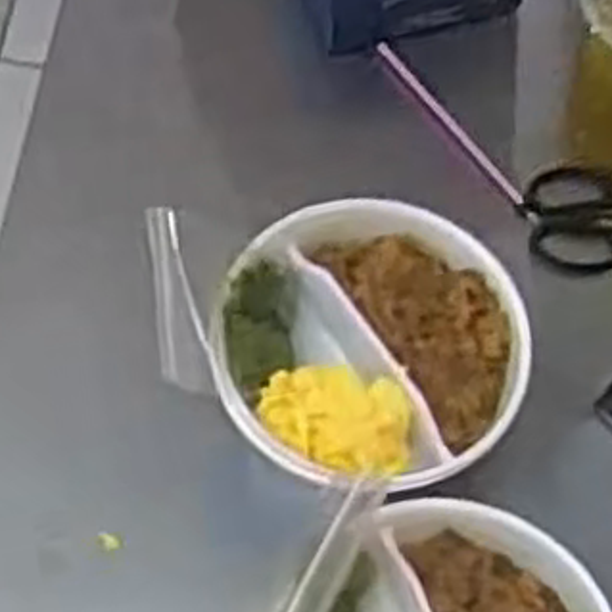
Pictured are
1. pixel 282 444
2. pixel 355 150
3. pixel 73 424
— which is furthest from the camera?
pixel 355 150

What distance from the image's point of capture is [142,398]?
2.082 feet

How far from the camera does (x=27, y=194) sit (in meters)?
0.705

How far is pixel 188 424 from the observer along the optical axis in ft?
2.063

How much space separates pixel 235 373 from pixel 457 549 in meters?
0.114

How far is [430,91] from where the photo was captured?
0.716 m

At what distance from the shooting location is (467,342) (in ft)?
1.873

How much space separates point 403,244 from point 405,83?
152 mm

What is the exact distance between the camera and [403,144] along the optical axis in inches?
27.67

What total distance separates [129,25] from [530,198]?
233 millimetres

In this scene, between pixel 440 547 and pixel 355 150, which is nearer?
pixel 440 547

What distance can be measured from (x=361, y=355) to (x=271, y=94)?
0.219 meters

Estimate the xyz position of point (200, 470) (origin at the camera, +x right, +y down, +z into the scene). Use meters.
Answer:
(-0.049, 0.076, 0.616)

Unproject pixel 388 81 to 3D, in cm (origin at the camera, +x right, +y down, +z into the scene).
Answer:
(4.3, -11.8, 71.8)

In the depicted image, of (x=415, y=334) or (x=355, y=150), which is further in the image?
(x=355, y=150)

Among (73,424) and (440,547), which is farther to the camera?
(73,424)

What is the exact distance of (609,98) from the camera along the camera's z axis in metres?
0.673

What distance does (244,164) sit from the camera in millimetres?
716

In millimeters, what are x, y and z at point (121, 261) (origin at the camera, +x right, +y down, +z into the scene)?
(-95, -23, 691)

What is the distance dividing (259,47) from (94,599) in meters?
0.316

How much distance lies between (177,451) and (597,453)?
19.7cm

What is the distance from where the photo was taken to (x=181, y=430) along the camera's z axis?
2.053ft

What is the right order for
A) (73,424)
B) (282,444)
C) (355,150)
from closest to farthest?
1. (282,444)
2. (73,424)
3. (355,150)
